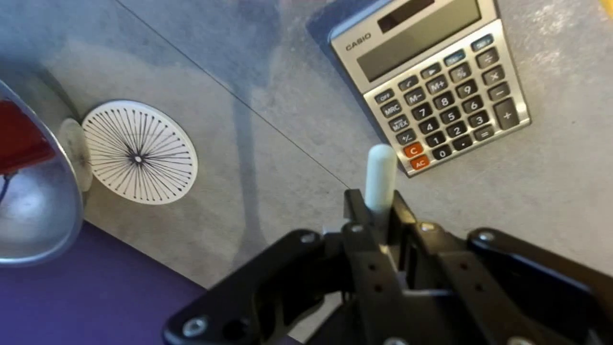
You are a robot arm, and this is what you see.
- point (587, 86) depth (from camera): 26.7 centimetres
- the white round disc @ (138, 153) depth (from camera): 31.6 centimetres
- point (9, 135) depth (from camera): 28.0 centimetres
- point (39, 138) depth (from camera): 28.2 centimetres
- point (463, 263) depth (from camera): 9.9 centimetres
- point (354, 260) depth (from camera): 10.1 centimetres
